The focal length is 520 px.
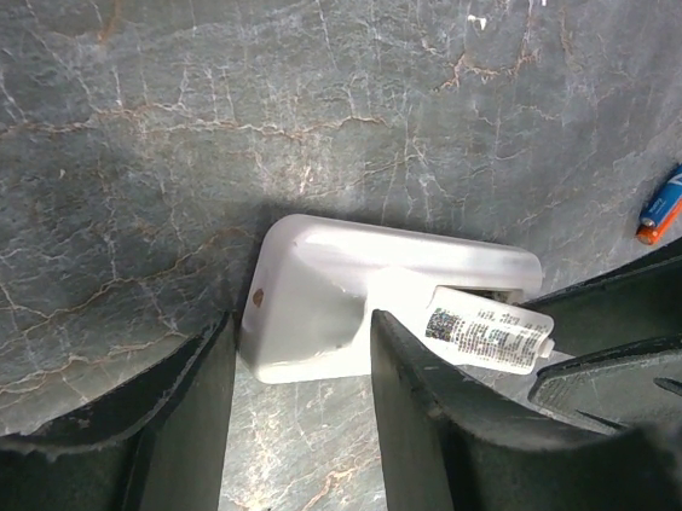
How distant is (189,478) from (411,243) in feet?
0.311

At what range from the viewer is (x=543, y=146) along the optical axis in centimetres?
21.7

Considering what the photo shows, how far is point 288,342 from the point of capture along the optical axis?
145mm

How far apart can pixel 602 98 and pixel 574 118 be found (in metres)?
0.020

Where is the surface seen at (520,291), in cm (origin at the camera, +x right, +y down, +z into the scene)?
(6.7, 1.4, 20.1)

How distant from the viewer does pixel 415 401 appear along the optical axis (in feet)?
0.282

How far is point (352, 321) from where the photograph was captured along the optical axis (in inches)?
6.03

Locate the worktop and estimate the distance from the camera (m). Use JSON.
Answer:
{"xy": [29, 147], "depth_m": 0.103}

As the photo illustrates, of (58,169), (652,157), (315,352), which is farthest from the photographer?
(652,157)

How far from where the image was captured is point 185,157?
0.124 m

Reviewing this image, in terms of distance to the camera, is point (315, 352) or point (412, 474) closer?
point (412, 474)

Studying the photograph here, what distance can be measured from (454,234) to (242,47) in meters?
0.110

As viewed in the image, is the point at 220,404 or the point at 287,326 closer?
the point at 220,404

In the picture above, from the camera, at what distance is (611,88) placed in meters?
0.232

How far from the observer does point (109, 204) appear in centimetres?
11.7

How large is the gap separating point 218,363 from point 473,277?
0.099m

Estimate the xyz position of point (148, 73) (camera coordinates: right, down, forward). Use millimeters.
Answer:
(-43, -40, 112)

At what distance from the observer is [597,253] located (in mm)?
284
